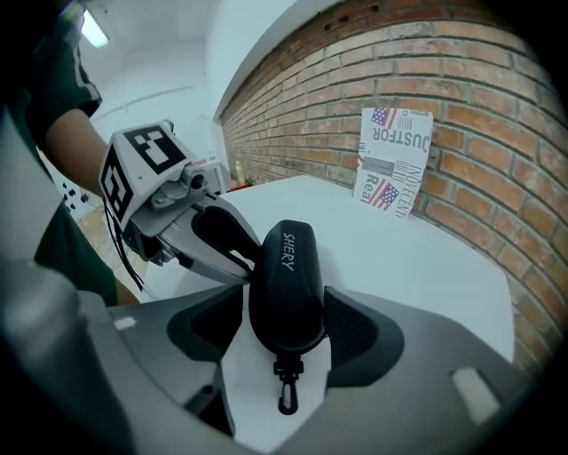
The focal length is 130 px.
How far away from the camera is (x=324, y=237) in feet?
0.825

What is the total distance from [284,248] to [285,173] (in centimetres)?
74.0

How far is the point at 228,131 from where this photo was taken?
5.323 ft

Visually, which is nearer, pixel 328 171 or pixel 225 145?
pixel 328 171

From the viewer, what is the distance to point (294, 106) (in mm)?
514

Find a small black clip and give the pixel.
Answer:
[287, 391]

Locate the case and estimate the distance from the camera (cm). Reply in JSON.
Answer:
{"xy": [287, 276], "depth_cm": 10.3}

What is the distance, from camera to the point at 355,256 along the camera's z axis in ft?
0.678

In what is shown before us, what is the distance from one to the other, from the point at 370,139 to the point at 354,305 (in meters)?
0.379

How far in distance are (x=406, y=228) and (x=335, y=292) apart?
0.985ft

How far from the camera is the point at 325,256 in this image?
0.702 feet

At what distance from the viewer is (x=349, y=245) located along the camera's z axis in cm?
22.8

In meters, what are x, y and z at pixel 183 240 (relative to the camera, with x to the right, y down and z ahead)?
(-0.089, 0.015, 0.103)

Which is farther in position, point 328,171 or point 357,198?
point 328,171

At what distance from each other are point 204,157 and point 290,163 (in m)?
2.140

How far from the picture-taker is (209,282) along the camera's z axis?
0.580 feet

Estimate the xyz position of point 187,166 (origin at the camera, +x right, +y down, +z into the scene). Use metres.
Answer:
(-0.099, -0.058, 0.115)

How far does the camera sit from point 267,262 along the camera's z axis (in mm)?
114

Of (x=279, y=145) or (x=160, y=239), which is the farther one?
(x=279, y=145)
